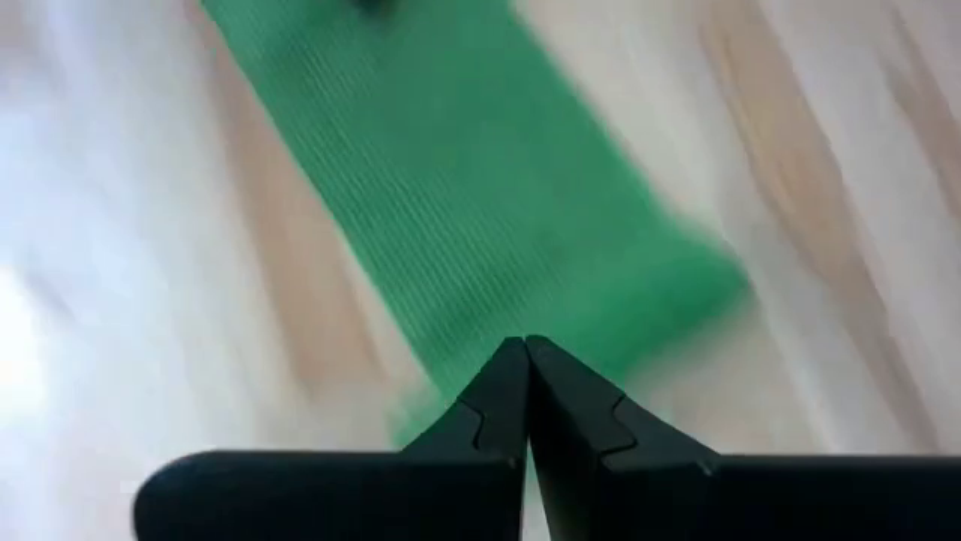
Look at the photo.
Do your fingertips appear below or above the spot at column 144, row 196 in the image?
below
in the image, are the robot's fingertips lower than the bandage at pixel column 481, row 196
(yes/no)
yes
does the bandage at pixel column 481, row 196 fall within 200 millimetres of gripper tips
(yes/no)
yes
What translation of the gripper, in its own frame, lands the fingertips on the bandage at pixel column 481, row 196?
left: 11 millimetres, up: 22 millimetres, forward: 77 millimetres
